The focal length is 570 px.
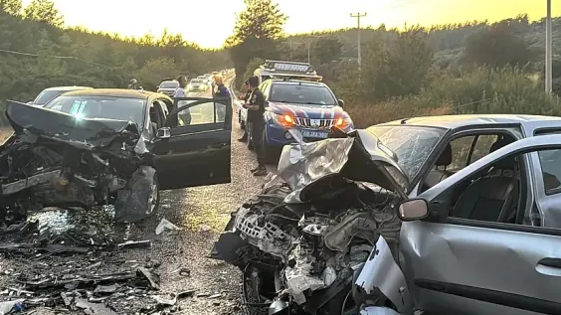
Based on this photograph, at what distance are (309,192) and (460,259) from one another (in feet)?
3.78

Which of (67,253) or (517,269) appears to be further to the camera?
(67,253)

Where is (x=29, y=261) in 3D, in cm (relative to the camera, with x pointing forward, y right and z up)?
(564, -251, -105)

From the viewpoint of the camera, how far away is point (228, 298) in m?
4.78

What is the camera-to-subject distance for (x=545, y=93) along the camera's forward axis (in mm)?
19863

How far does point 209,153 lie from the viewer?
316 inches

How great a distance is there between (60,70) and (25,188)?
47.4 meters

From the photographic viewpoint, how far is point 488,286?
3264 millimetres

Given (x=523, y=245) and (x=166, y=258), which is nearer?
(x=523, y=245)

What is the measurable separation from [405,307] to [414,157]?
52.2 inches

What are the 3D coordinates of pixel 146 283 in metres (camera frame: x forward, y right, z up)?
(5.04, -1.19, -1.12)

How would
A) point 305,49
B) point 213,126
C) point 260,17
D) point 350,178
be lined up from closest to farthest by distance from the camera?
point 350,178 < point 213,126 < point 260,17 < point 305,49

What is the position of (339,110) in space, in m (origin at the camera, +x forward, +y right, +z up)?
(12.67, 1.30, 1.03)

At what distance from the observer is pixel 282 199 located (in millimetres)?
4596

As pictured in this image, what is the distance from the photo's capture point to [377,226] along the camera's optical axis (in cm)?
376

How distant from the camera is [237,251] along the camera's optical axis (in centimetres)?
475

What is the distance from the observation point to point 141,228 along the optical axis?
706 cm

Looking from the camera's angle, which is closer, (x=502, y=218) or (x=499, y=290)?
(x=499, y=290)

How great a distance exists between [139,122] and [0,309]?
4085 mm

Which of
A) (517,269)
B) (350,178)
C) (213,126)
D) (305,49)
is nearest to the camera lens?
(517,269)

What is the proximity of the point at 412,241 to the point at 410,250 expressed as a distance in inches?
2.2

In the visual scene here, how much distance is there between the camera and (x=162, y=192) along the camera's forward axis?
946 centimetres

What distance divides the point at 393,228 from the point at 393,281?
1.41 feet
